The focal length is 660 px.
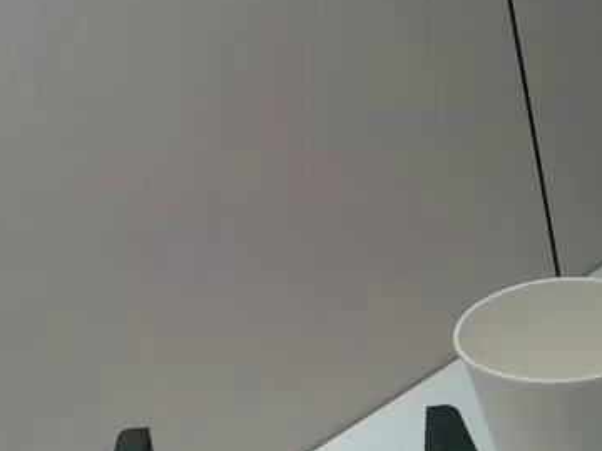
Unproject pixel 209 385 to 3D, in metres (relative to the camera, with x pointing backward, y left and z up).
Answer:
(-0.387, 0.054, -0.094)

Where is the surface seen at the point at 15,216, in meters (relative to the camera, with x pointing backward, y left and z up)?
(-0.320, 0.142, 0.005)

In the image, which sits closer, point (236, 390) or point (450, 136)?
point (236, 390)

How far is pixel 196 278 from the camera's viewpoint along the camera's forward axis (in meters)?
0.375

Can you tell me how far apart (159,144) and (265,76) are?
76mm

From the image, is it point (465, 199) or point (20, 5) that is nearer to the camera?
point (20, 5)

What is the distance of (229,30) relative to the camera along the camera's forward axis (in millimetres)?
368

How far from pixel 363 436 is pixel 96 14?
1.008 feet

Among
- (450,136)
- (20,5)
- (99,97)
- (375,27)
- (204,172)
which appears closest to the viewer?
(20,5)

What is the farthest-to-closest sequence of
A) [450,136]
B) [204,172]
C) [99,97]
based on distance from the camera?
[450,136], [204,172], [99,97]

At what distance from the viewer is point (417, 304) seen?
1.524 feet

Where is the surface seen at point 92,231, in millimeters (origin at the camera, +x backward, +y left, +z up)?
(-341, 110, -3)

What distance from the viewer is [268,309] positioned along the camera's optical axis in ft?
1.319

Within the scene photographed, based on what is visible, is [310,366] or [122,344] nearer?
[122,344]

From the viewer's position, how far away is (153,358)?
367 millimetres

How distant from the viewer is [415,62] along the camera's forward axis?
17.29 inches

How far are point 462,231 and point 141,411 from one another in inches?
9.99

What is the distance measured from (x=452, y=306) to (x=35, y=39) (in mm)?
327

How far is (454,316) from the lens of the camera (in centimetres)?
48.5

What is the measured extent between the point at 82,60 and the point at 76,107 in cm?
2.4

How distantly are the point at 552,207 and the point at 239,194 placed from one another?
0.271 meters

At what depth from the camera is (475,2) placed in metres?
0.460

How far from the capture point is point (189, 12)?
355 millimetres
